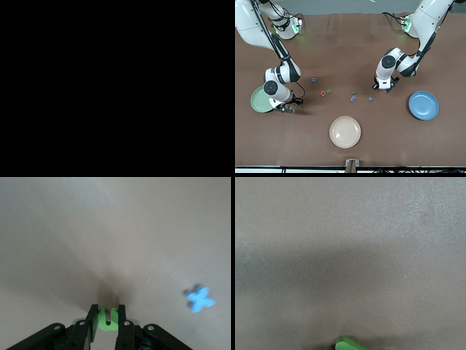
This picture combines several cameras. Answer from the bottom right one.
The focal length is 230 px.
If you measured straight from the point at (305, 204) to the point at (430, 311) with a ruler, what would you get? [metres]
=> Estimated: 0.103 m.
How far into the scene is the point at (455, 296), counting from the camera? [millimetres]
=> 143 mm from the camera.
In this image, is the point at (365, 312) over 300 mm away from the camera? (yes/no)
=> no
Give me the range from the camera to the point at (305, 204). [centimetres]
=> About 14.4 cm.
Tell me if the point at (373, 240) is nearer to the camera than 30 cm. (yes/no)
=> yes
